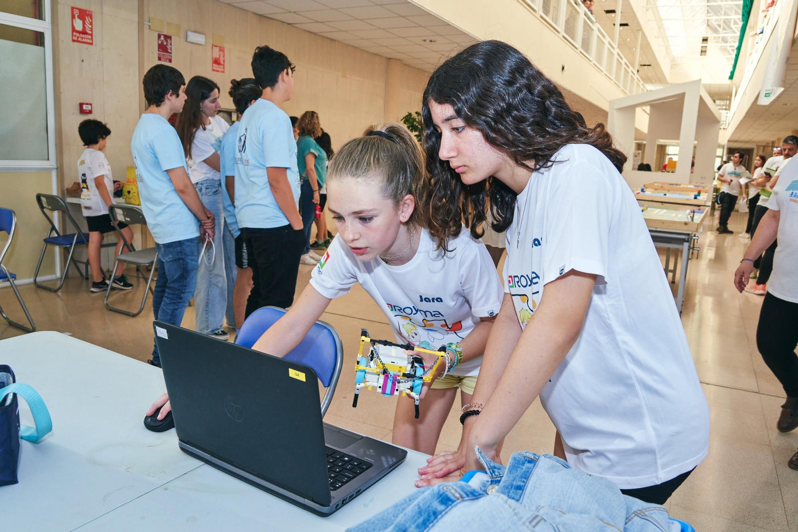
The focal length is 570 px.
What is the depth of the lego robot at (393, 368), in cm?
112.3
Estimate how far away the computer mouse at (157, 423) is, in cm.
123.6
